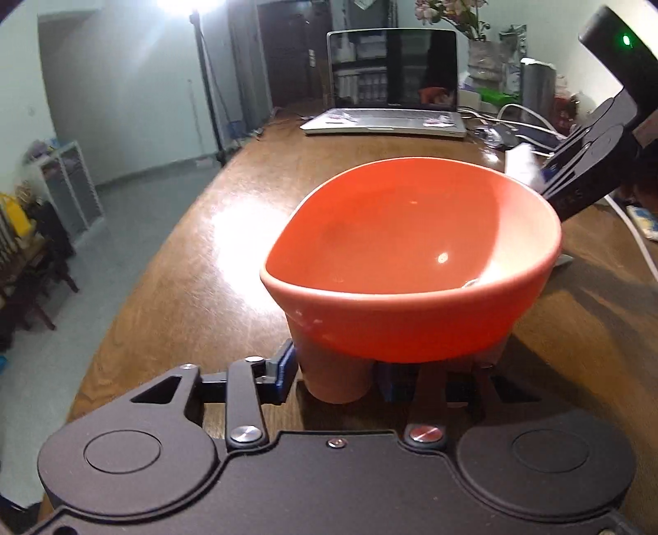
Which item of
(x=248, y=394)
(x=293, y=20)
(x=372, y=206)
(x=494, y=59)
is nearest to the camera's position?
(x=248, y=394)

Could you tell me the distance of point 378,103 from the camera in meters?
0.69

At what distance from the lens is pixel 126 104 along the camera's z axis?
247.1cm

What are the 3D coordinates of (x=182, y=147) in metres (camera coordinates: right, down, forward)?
(-1.731, -1.384, 2.916)

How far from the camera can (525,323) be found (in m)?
0.18

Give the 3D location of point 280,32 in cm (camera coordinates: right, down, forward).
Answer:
(-79.5, -330.4, 324.5)

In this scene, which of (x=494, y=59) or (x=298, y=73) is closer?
(x=494, y=59)

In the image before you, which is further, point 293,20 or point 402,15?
point 293,20

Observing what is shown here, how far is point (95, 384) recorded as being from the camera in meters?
0.17

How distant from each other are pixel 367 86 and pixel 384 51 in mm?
107

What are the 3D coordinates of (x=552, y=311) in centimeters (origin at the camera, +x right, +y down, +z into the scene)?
(15.7, 2.9, 18.4)

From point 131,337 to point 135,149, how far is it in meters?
3.77

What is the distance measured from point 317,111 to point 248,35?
3565 mm

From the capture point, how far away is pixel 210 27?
2.28 m

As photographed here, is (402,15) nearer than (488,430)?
No

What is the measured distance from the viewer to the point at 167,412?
63mm

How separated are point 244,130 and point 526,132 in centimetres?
321.0

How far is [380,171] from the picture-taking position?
188 mm

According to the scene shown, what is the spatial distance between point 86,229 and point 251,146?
257.1 centimetres

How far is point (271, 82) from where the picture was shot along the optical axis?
3741 millimetres

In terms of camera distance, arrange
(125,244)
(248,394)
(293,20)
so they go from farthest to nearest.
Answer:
(293,20) → (125,244) → (248,394)

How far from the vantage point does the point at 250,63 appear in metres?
3.21

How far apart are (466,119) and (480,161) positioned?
29.2 cm
